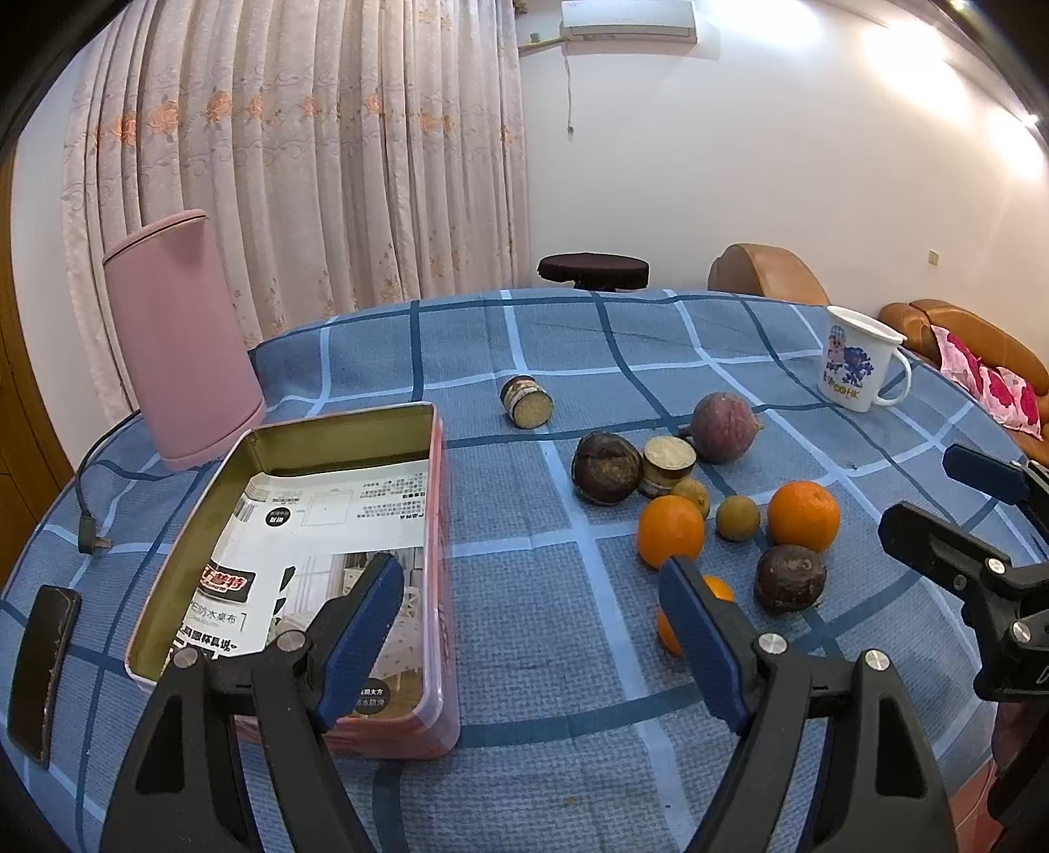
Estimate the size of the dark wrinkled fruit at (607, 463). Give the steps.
Real span ≈ 4.3 cm
Edge pixels: (595, 503), (617, 435)
Span in the image = √((617 - 595)² + (503 - 435)²) = 71 px
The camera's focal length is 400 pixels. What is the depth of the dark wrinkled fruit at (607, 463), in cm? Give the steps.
Depth = focal length × real span / span in the image = 400 × 4.3 / 71 = 24.2 cm
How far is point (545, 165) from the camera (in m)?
2.089
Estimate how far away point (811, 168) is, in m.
1.595
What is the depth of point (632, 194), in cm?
209.7
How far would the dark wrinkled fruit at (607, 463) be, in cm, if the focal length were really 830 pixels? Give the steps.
Depth = focal length × real span / span in the image = 830 × 4.3 / 71 = 50.3 cm
